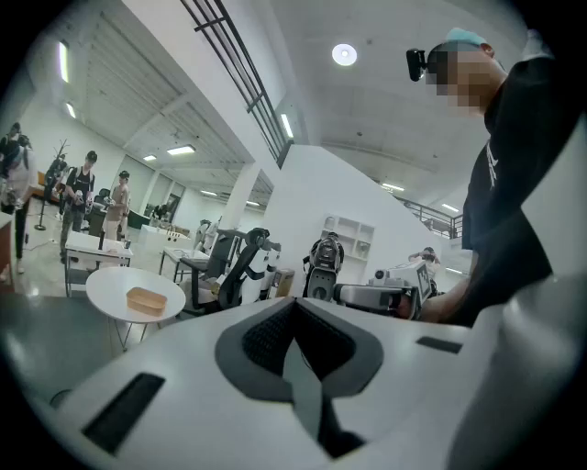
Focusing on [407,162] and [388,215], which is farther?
[407,162]

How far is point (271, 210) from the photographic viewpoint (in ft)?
10.410

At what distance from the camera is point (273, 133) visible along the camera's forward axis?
2885 millimetres

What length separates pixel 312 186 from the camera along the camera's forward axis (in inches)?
119.32

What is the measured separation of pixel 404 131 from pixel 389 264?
467.8 centimetres

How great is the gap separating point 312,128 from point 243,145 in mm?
3882

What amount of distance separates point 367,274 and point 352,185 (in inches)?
74.27

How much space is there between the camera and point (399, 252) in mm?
2396

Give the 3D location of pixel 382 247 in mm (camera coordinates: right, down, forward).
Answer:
(1744, 292, 2462)

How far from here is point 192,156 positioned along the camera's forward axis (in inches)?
127.68

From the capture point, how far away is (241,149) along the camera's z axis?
6.838ft

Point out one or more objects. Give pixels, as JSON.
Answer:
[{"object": "container", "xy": [146, 298]}]

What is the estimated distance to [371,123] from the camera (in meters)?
3.701

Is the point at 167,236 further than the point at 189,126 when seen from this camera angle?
Yes

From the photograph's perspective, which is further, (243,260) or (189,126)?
(189,126)

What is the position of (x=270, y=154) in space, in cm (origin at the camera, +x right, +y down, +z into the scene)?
(-53.9, -169.6, 274.0)

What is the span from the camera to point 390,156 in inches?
179.33

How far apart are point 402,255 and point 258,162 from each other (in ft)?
11.248
